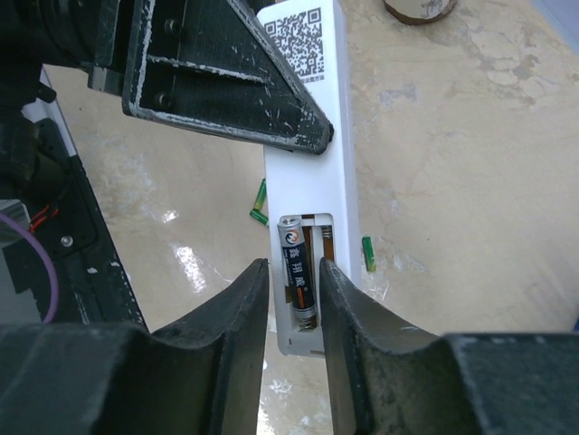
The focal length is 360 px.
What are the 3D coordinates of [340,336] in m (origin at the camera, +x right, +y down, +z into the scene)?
(0.009, 0.024, 0.074)

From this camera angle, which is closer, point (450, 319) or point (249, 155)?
point (450, 319)

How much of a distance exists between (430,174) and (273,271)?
379 mm

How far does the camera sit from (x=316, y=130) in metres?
0.134

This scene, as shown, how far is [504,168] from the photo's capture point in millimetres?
472

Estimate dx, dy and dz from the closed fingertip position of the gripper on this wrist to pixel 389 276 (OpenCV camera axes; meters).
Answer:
(0.116, 0.049, 0.291)

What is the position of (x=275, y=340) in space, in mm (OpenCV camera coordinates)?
(-25, 140, 424)

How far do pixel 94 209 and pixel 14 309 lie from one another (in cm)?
15.2

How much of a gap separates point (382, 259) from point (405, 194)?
0.093 metres

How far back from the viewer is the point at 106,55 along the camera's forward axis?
0.145 metres

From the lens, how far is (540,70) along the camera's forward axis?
20.01 inches

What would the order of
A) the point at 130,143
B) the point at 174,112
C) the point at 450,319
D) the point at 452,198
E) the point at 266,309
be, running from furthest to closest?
1. the point at 130,143
2. the point at 452,198
3. the point at 450,319
4. the point at 174,112
5. the point at 266,309

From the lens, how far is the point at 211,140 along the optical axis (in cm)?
49.1

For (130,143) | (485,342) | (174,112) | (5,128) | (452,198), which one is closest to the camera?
(485,342)

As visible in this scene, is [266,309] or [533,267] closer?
[266,309]

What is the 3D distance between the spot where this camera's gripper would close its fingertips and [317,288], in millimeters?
14

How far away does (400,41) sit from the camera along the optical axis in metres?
0.525

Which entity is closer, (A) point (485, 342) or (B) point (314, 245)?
(A) point (485, 342)

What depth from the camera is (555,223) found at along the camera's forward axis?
45.2 centimetres

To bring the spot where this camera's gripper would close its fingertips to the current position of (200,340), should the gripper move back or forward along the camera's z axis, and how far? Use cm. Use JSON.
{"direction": "back", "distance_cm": 8.3}

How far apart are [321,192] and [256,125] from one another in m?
0.037

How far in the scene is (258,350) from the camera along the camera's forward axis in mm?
108

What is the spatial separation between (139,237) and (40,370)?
46.5cm

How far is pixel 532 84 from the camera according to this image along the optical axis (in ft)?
1.649

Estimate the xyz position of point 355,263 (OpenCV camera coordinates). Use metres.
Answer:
(0.025, 0.017, 0.148)

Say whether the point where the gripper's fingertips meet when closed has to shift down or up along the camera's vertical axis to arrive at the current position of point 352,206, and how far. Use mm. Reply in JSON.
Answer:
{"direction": "up", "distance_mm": 25}

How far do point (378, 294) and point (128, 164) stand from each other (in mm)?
375
